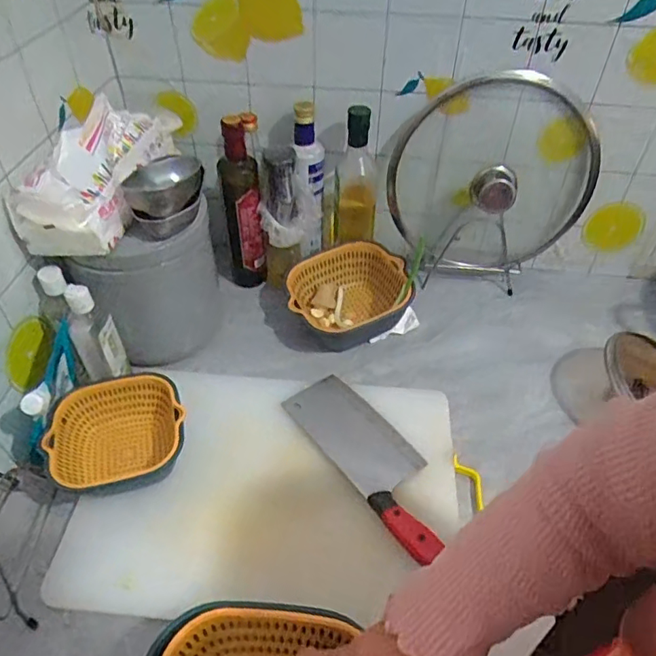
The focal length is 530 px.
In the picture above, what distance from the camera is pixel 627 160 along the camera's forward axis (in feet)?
2.678

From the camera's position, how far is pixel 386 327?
0.827 metres

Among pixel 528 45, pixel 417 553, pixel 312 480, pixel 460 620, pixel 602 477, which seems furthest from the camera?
pixel 528 45

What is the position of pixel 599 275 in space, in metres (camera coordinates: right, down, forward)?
(0.491, -0.095, 0.962)

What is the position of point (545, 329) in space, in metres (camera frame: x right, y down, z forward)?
(0.359, 0.003, 0.878)

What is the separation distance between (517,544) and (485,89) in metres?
0.625

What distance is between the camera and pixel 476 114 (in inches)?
30.38

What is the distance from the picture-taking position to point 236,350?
2.598 feet

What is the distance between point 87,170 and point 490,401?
0.589 m

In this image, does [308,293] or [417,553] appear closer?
[417,553]

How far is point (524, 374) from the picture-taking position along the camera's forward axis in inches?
31.74

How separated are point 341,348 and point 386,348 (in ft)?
0.219

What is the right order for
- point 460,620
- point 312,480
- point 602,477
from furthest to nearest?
point 312,480
point 460,620
point 602,477

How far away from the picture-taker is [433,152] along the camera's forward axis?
32.46 inches

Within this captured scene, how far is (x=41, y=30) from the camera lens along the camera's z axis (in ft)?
2.030

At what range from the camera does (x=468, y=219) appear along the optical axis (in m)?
0.839

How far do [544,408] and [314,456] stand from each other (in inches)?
13.13

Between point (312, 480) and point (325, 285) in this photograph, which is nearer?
point (312, 480)

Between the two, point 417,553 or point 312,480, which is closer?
point 417,553

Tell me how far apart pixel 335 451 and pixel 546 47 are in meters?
0.630

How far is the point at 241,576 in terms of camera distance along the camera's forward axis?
57.2cm

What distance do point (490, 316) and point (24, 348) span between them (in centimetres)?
68.8

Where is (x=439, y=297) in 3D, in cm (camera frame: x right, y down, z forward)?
(18.7, -5.1, 89.3)
